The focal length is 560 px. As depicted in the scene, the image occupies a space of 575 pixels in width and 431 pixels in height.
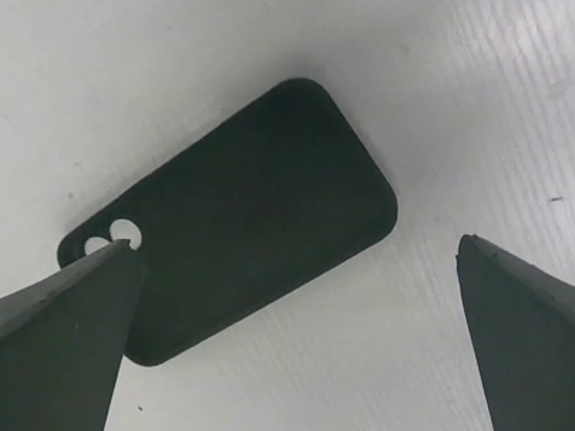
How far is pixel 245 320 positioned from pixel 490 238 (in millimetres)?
116

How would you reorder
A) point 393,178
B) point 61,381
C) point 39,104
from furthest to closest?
point 39,104
point 393,178
point 61,381

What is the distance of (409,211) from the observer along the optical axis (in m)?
0.23

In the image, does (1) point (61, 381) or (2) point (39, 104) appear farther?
(2) point (39, 104)

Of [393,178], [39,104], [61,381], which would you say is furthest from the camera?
[39,104]

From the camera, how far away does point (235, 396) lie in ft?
0.91

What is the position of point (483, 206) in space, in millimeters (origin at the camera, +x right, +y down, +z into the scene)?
(79, -4, 221)

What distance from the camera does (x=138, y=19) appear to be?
0.23 meters

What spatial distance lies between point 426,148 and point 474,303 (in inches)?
3.79

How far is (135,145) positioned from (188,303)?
76mm

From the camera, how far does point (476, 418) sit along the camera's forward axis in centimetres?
25.3

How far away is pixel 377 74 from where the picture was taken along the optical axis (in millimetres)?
213

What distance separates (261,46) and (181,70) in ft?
0.12

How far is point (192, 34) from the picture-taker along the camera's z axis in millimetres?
224

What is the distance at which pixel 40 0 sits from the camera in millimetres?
234

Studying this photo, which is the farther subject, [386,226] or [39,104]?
[39,104]

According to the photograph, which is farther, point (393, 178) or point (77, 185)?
point (77, 185)

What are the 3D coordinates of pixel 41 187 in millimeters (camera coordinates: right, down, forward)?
(-116, -14, 264)

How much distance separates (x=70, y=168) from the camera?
0.845ft

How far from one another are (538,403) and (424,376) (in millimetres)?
157

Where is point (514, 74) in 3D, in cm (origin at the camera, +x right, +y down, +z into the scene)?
(8.5, -5.3, 20.2)

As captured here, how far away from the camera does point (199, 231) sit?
0.25m
